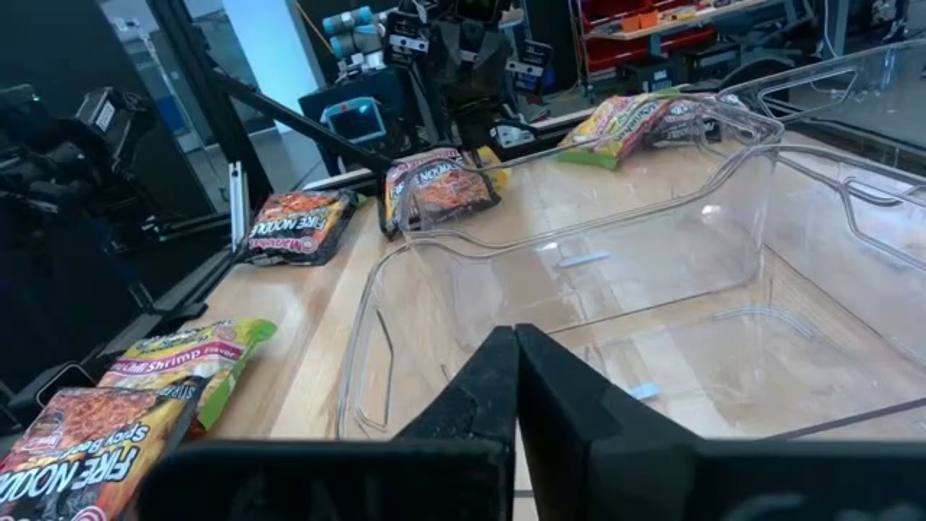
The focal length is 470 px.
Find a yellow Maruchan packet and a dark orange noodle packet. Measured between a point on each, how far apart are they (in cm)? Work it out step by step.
Yellow Maruchan packet: pixel (207, 352), depth ≈ 37.9 cm
Dark orange noodle packet: pixel (304, 217), depth ≈ 60.6 cm
Difference across the image ≈ 13.2 cm
Depth difference = 60.6 − 37.9 = 22.7 cm
Straight-line distance = √(difference across the image² + depth difference²) = √(13.2² + 22.7²) = 26.3 cm
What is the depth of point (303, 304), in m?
0.49
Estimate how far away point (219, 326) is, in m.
0.41
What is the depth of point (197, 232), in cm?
77.9
